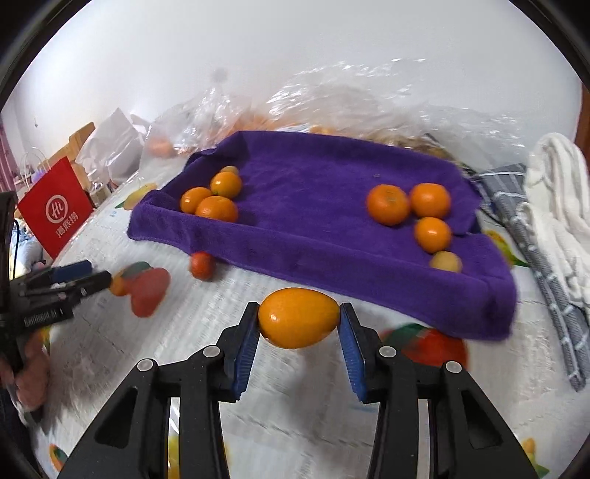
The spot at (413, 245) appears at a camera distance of 18.7 cm.
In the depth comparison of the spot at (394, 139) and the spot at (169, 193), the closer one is the spot at (169, 193).
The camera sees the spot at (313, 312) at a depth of 10.4 cm.
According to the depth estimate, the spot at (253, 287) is 17.3 cm from the camera.
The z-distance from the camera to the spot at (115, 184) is 41.7 cm.
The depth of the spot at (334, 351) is 13.7 cm.
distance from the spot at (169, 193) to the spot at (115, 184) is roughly 39.2 cm
